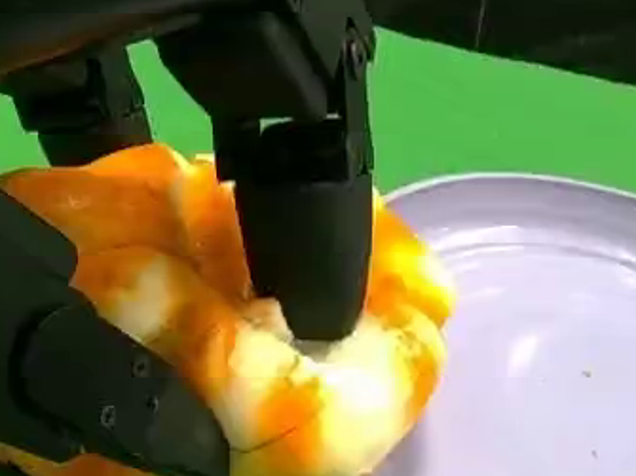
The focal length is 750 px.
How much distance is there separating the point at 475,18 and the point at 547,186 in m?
0.668

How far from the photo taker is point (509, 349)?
8.43 inches

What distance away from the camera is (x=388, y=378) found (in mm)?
142

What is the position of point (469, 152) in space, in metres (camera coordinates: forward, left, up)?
(0.330, -0.066, 0.038)

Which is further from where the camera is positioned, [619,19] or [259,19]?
[619,19]

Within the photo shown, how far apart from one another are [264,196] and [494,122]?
26.1cm

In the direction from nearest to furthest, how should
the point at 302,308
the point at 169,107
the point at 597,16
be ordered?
1. the point at 302,308
2. the point at 169,107
3. the point at 597,16

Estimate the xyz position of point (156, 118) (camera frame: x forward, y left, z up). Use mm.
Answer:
(285, 63, 47)

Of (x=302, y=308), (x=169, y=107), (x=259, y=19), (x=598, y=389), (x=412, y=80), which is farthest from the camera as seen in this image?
(x=412, y=80)

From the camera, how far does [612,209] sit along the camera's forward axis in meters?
0.272

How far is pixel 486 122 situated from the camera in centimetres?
36.8

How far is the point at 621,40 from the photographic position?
89.0 cm

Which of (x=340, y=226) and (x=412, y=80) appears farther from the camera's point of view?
(x=412, y=80)

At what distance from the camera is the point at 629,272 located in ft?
0.866

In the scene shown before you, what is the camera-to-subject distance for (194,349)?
0.412 ft

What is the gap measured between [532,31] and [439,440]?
79.9 cm

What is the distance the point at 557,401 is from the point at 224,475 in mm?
106

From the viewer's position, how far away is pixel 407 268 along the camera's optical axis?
0.537 ft

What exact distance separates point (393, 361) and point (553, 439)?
0.218 ft

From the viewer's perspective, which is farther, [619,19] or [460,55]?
[619,19]

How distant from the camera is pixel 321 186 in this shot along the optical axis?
130 mm

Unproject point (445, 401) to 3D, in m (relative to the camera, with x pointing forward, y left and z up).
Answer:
(0.190, -0.031, -0.040)

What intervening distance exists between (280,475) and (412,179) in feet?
0.589
